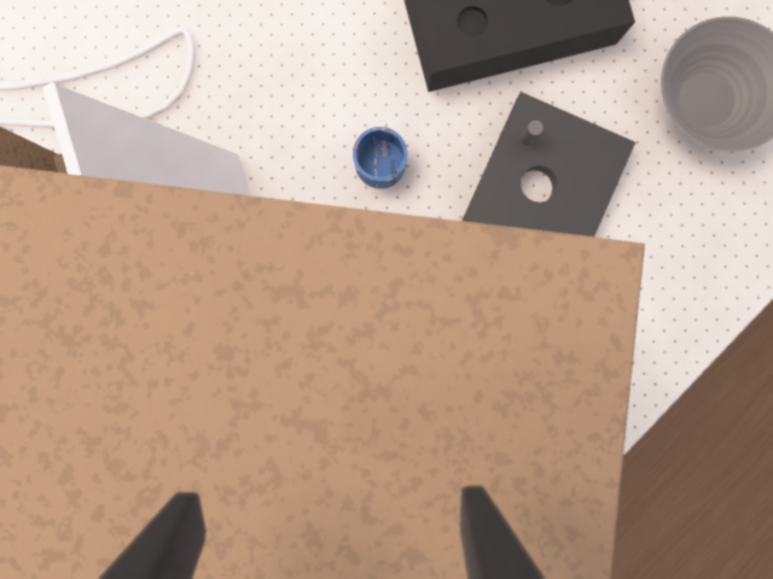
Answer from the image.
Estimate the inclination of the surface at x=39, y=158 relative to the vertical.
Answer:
~0°.
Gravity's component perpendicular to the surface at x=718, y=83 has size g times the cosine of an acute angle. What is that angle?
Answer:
~1°.
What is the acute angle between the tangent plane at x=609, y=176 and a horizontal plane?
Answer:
~0°.
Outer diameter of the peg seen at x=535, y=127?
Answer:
~0.4 inches.
